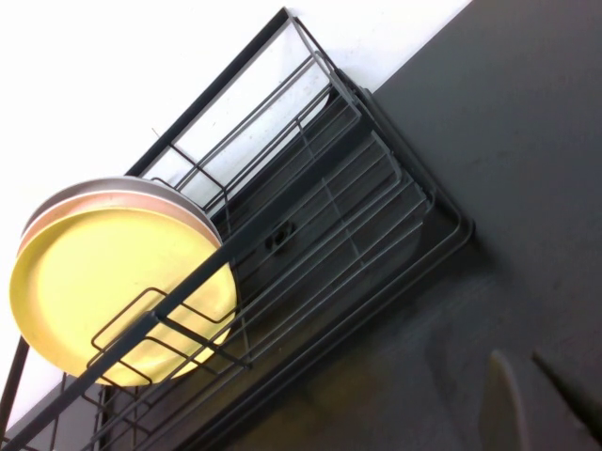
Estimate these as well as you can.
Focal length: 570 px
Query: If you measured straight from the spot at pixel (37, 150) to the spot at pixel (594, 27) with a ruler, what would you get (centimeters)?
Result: 56.0 cm
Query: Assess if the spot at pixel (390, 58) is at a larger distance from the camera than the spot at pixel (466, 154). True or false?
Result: true
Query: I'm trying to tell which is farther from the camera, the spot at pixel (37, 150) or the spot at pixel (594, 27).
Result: the spot at pixel (37, 150)
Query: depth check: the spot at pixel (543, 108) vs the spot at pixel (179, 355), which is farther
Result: the spot at pixel (179, 355)
